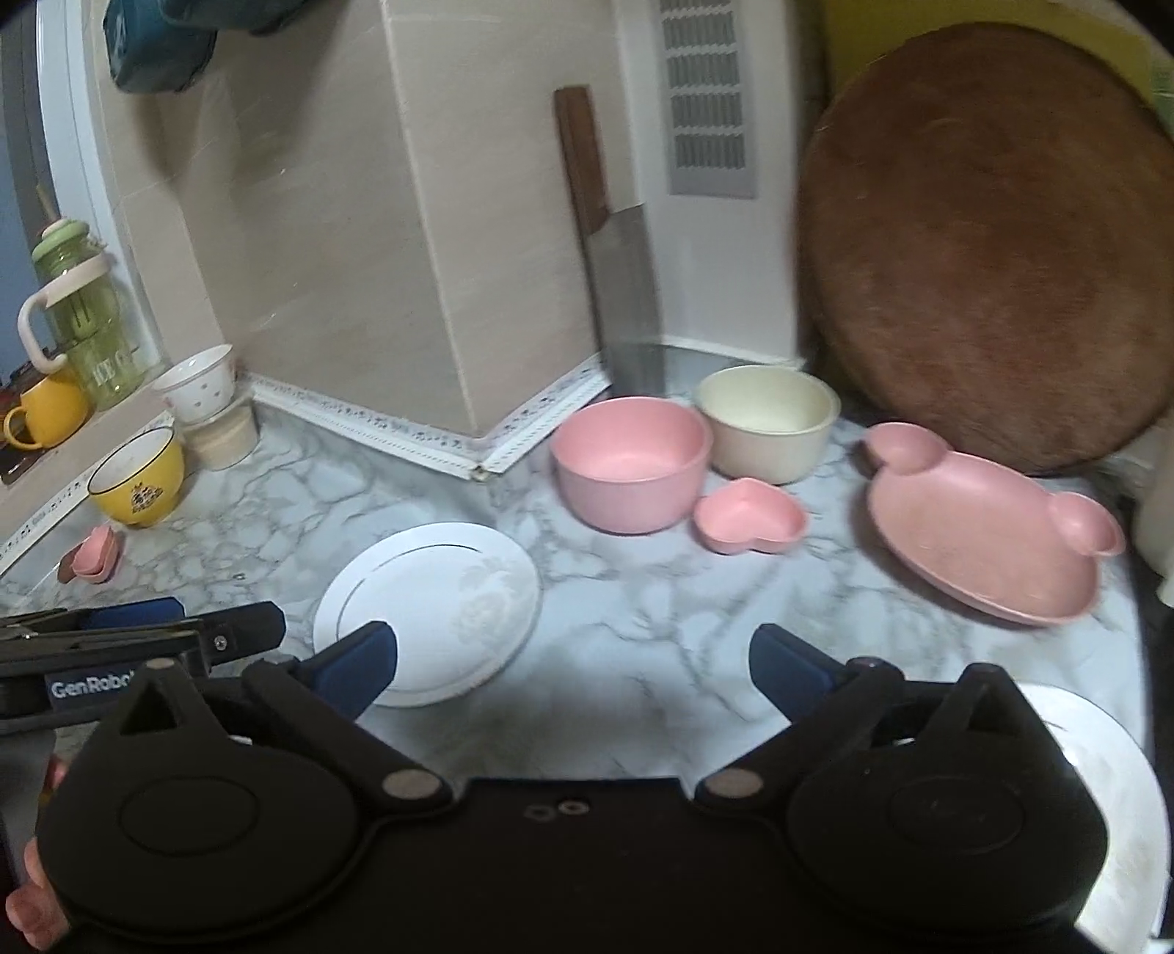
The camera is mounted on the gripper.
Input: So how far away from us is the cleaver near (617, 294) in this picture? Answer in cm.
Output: 42.4 centimeters.
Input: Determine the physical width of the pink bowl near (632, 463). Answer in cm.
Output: 10.4 centimeters.
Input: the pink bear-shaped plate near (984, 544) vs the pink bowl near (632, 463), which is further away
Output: The pink bowl.
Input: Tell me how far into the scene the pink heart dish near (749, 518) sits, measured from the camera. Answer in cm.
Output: 38.3 centimeters.
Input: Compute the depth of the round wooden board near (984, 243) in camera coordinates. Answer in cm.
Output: 28.1 centimeters.
